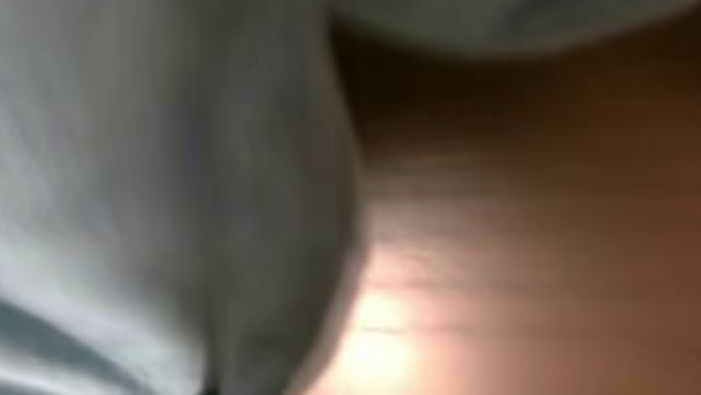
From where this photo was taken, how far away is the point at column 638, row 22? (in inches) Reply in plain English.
The distance between the lens and the point at column 638, row 22 is 4.1 in.
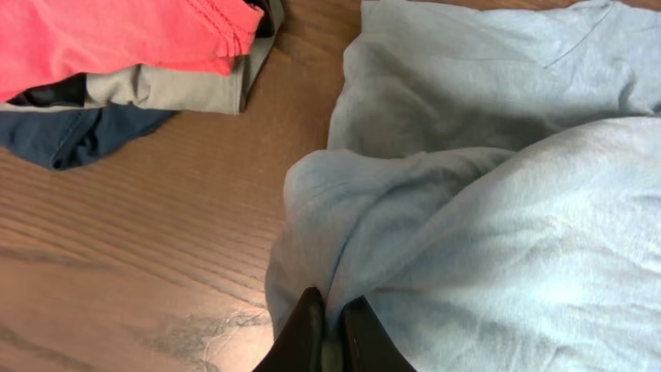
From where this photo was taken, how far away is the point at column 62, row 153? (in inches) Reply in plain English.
The distance between the lens and the point at column 62, row 153 is 8.5 in.
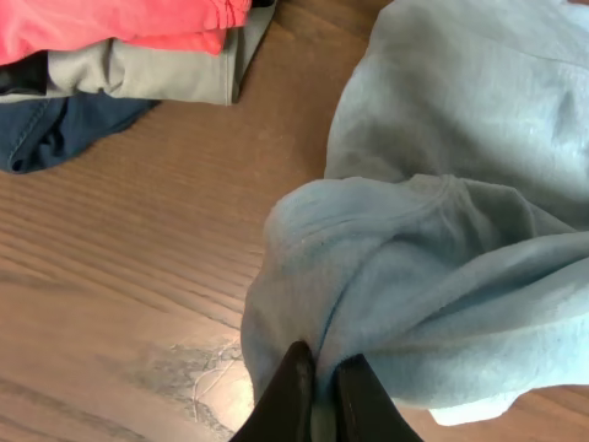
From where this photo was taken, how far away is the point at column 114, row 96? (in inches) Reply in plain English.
The distance between the lens and the point at column 114, row 96 is 8.7 in.
